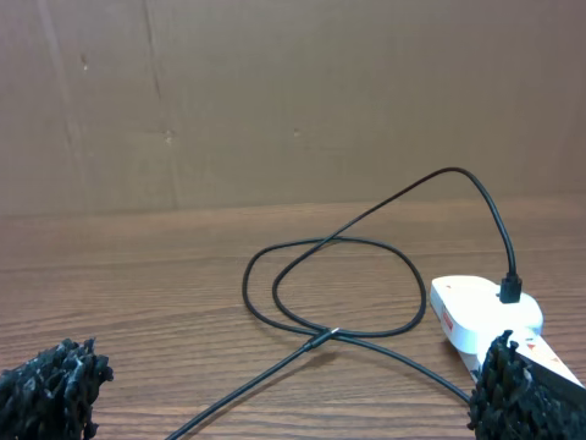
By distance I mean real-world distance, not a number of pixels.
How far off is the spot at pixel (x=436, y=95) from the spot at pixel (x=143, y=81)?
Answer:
42.3 cm
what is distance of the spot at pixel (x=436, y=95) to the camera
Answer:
57.3 cm
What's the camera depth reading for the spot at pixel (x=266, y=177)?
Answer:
62.4 cm
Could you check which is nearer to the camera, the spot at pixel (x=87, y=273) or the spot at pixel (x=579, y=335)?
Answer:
The spot at pixel (x=579, y=335)
